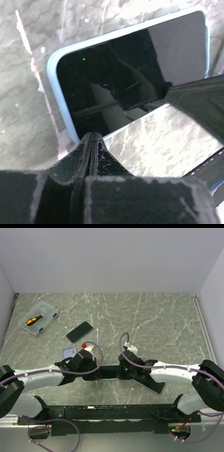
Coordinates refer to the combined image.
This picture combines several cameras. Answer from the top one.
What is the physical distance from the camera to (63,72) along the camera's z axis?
0.13 meters

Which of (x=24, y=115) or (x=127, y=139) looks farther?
(x=127, y=139)

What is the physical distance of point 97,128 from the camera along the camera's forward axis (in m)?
0.15

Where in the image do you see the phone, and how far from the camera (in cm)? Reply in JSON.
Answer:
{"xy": [128, 74], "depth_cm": 15.6}

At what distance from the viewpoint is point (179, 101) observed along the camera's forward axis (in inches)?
6.69

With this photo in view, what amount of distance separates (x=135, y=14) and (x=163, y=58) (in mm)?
42

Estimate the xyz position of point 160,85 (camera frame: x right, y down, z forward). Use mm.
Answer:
(42, -23, 177)

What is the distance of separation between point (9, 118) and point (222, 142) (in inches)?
6.11

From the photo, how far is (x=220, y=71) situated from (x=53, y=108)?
0.18 metres

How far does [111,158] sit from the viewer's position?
0.09 m

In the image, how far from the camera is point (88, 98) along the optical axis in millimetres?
142

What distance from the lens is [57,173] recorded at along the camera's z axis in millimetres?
73

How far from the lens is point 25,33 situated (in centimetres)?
11.9

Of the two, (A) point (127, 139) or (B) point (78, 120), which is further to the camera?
(A) point (127, 139)

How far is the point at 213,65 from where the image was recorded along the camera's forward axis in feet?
0.75

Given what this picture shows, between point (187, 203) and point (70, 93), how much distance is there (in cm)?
11.2

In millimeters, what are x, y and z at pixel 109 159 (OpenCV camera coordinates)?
(-2, 22, 93)

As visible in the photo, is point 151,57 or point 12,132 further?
point 151,57
